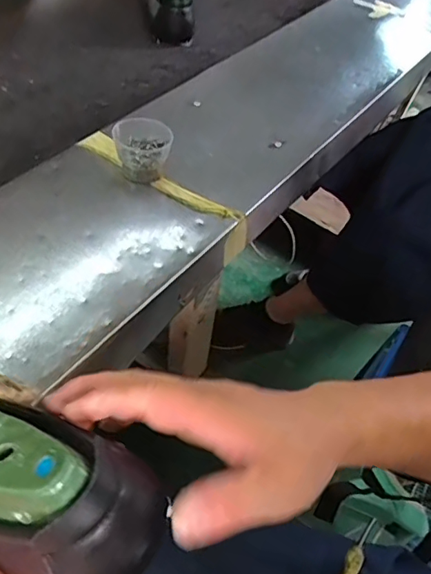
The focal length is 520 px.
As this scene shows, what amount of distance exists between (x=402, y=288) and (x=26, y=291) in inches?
31.27

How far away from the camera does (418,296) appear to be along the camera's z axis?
104.7cm

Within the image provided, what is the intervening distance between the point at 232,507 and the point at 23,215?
40.1 centimetres

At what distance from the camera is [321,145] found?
72.9cm

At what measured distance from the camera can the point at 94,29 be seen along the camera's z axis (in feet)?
3.084

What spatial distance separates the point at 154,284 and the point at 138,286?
0.62 inches

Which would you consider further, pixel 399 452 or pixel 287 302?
pixel 287 302

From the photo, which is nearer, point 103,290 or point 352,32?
point 103,290

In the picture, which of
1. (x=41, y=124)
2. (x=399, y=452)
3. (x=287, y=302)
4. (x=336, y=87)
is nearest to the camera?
(x=399, y=452)

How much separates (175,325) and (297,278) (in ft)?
1.650

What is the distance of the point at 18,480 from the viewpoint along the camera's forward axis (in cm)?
21.7

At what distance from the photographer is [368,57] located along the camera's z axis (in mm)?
864

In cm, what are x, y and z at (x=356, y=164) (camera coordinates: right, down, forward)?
(26.6, -23.0, 98.4)

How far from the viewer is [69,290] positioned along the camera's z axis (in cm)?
49.0

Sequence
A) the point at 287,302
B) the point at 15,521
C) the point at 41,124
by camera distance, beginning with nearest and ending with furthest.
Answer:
the point at 15,521
the point at 41,124
the point at 287,302

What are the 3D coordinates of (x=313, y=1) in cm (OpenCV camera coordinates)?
(20.3, -59.2, 109.8)

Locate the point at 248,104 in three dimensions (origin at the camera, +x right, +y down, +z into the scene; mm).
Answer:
(45, -246, 715)

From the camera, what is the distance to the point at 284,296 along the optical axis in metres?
1.289

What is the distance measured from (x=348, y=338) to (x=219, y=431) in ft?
3.579

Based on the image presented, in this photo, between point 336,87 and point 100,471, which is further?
point 336,87

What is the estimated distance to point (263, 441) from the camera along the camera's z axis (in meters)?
0.265

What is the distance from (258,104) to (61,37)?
385 mm

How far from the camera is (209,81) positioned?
0.724 meters
